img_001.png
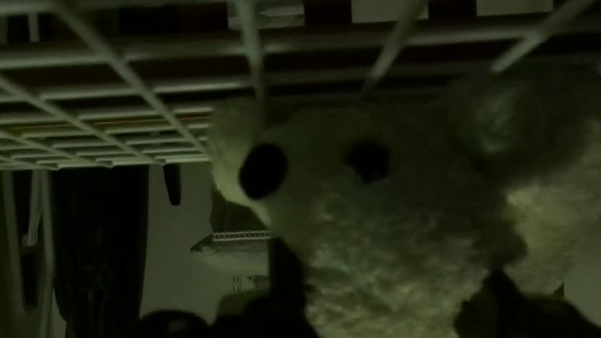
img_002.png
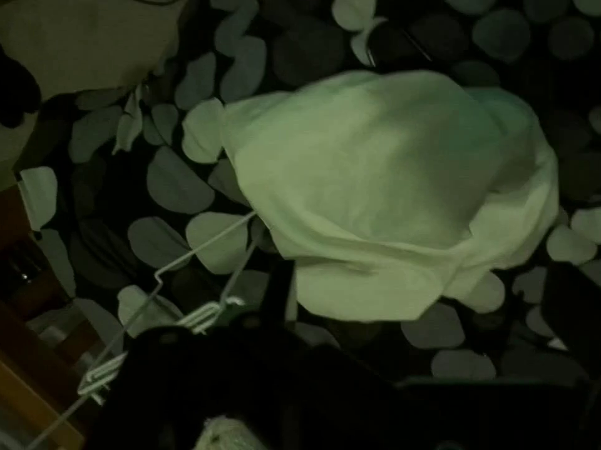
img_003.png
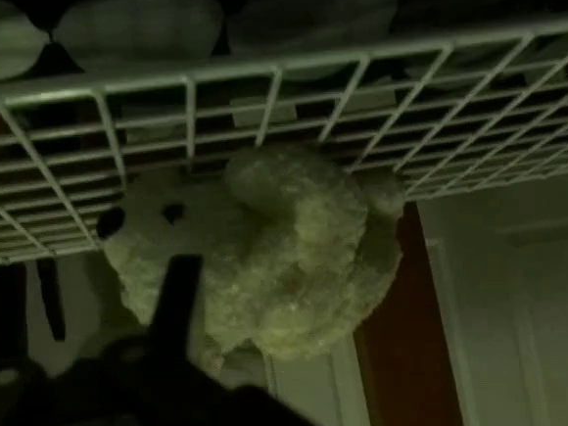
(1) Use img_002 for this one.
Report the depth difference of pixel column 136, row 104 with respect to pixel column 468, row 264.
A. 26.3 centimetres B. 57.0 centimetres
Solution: A
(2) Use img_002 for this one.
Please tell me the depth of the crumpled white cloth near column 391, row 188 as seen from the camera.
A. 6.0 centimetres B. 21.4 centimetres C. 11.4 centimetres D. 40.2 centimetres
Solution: D
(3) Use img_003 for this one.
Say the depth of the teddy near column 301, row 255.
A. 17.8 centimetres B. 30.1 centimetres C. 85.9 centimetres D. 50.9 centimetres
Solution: B
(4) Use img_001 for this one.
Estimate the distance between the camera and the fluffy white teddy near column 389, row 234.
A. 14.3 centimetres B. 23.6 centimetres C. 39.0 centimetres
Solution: A
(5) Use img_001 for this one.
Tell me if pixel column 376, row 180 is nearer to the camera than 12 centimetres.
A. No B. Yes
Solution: A
